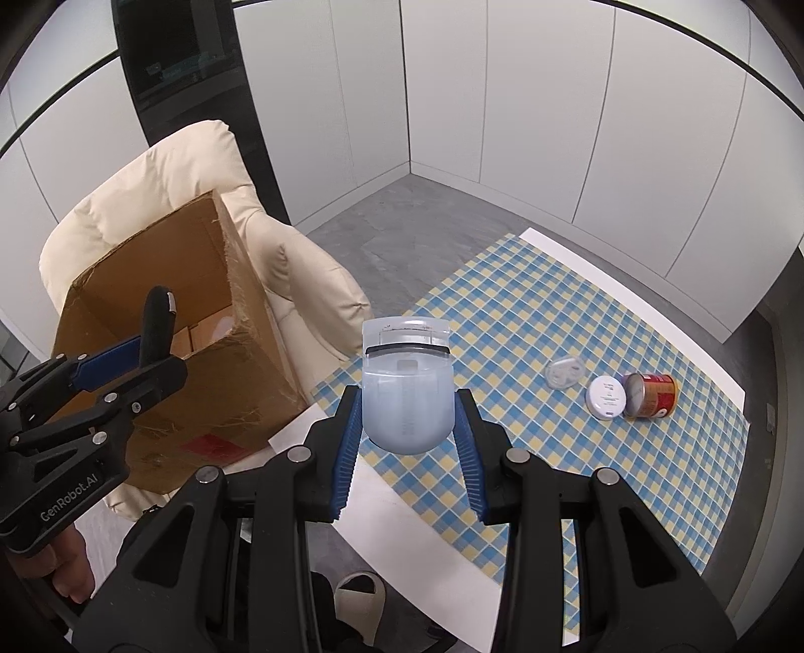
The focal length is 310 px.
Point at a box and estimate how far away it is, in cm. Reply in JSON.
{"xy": [241, 393], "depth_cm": 25.5}
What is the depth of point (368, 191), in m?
1.447
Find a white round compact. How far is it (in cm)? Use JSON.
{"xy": [604, 393], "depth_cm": 31.2}
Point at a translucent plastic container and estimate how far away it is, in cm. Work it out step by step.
Pixel: (408, 386)
Endpoints: (408, 317), (408, 454)
Apparent size = 454 - 317 = 137 px
True size ~ 5.6 cm
Depth = focal length * true size / apparent size = 310 * 5.6 / 137 = 12.7 cm
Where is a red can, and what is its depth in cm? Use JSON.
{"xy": [651, 395], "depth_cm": 26.6}
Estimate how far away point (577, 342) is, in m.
0.377
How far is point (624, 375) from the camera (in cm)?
33.0
